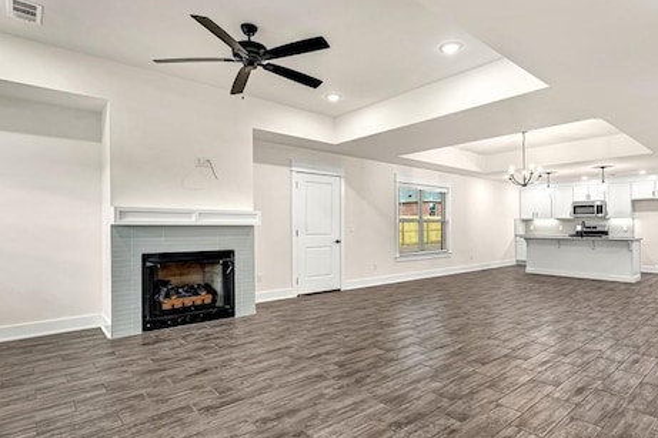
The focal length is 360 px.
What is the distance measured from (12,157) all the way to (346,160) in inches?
186

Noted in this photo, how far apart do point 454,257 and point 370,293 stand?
3.50 meters

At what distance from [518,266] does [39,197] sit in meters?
11.0

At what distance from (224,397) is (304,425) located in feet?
2.39

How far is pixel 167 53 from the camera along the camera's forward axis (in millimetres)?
3928

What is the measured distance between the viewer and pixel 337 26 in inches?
128

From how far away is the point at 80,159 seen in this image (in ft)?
15.1

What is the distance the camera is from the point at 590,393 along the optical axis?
8.06 ft

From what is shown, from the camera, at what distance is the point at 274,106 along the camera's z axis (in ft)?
17.5

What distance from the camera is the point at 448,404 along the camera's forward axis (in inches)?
93.3

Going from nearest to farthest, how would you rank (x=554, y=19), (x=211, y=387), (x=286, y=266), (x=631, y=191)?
(x=554, y=19)
(x=211, y=387)
(x=286, y=266)
(x=631, y=191)

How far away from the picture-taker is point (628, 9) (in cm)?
220

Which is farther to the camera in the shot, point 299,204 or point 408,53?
point 299,204

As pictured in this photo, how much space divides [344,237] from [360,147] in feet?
5.65

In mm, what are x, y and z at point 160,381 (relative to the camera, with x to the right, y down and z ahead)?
(-1303, 1281, 2945)

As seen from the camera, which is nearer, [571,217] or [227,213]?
[227,213]

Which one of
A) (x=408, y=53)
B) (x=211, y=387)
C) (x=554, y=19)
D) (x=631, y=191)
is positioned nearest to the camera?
(x=554, y=19)

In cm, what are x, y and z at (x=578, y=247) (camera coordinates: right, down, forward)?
(578, 66, 795)

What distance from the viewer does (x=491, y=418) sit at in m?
2.17

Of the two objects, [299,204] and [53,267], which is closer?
[53,267]

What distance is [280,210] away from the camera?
6146 mm

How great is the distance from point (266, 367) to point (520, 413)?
198 cm

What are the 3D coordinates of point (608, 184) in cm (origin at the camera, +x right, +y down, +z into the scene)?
(755, -91, 923)
